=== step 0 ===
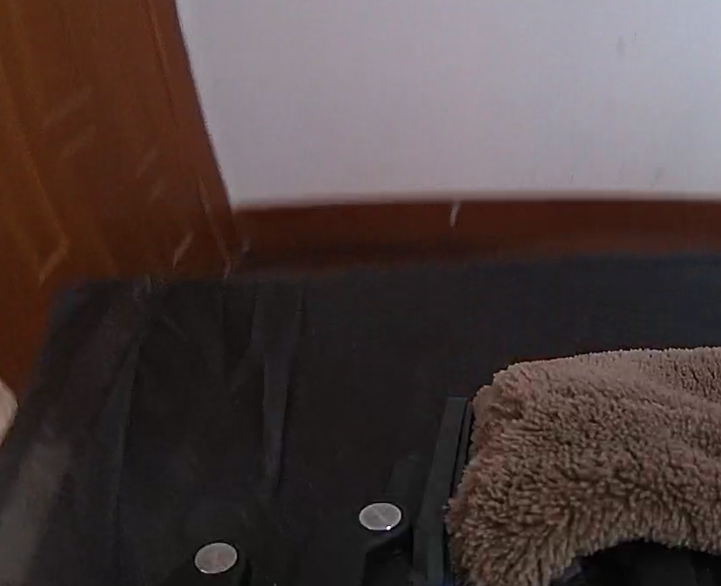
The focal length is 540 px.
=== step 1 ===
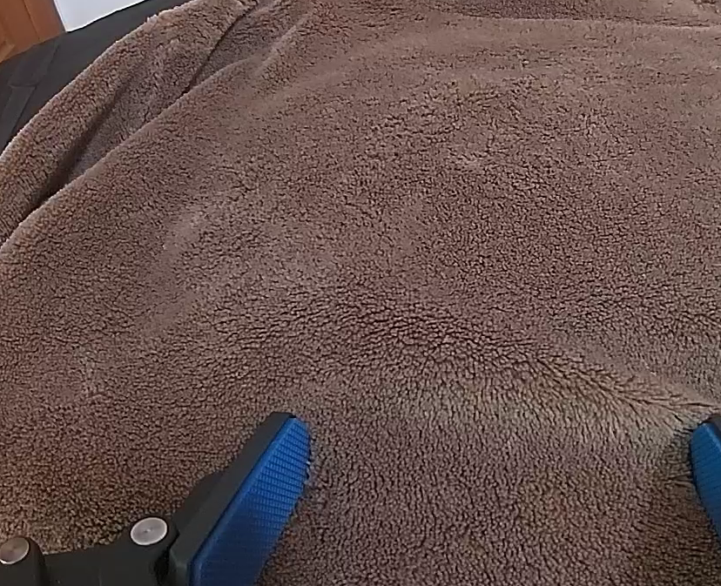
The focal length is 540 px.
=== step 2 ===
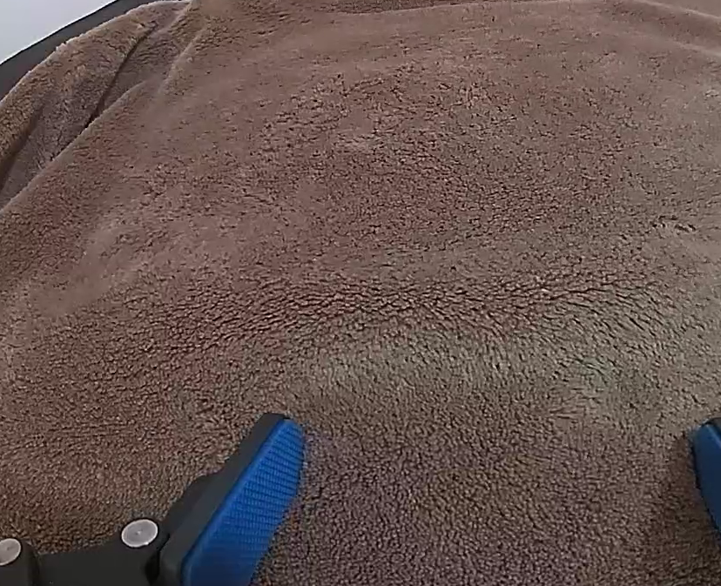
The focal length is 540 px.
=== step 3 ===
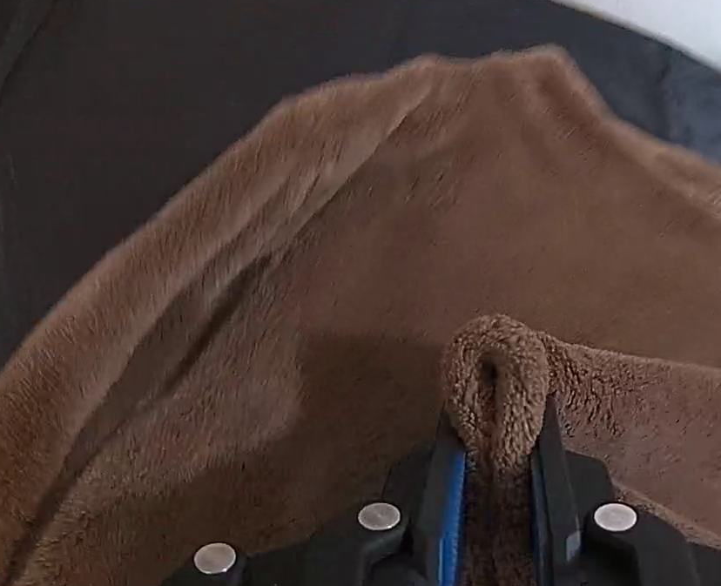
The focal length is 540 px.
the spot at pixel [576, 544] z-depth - 6.9 cm
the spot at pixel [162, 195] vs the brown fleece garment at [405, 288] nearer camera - The brown fleece garment at [405, 288]
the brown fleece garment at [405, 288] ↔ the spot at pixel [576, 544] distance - 12.1 cm
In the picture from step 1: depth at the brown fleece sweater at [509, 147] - 16.5 cm
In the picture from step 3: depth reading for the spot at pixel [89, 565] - 12.9 cm
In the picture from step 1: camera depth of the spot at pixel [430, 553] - 10.4 cm
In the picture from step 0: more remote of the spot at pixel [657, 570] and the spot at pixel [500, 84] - The spot at pixel [500, 84]
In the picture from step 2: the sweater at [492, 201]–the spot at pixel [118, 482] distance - 13.0 cm
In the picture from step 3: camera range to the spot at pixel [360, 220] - 19.3 cm
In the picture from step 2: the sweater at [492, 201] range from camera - 15.6 cm
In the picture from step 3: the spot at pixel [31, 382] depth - 13.7 cm
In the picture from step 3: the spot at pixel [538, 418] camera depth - 9.9 cm
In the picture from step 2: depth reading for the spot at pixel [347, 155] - 17.6 cm
